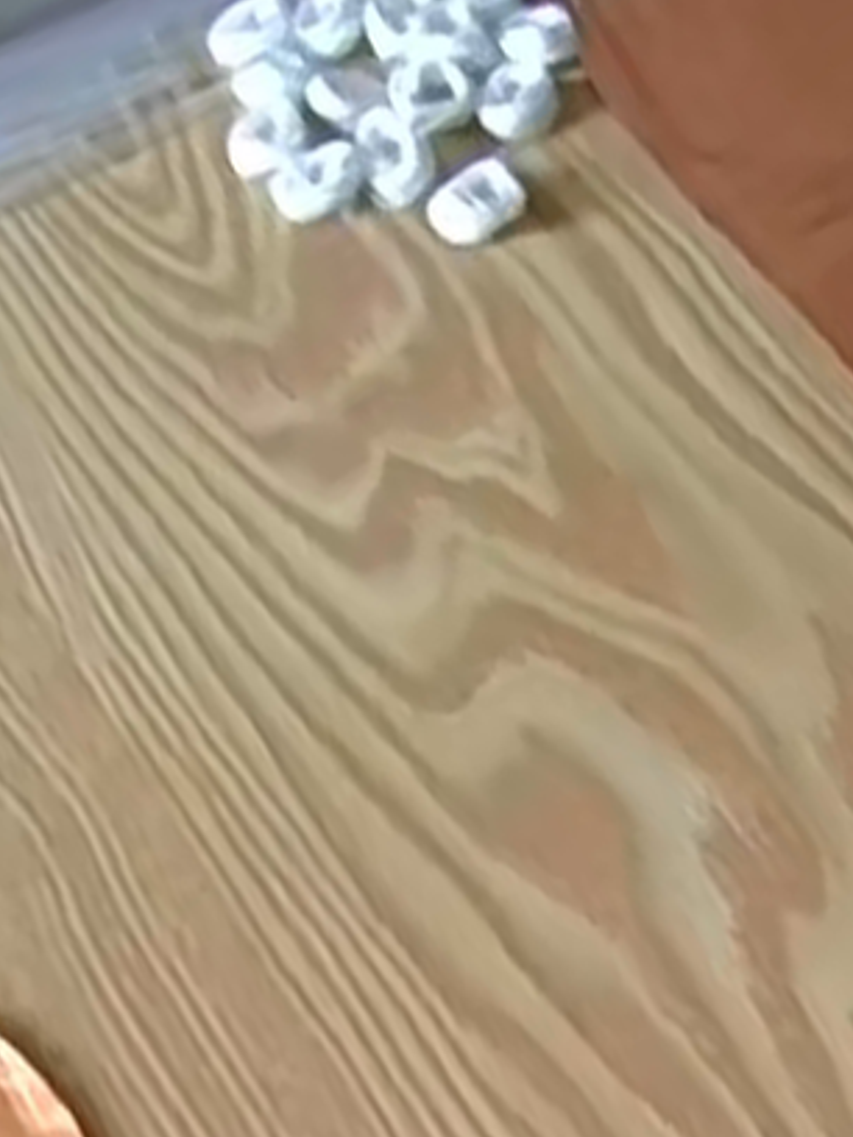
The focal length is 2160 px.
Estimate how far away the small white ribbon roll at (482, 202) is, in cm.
52.2
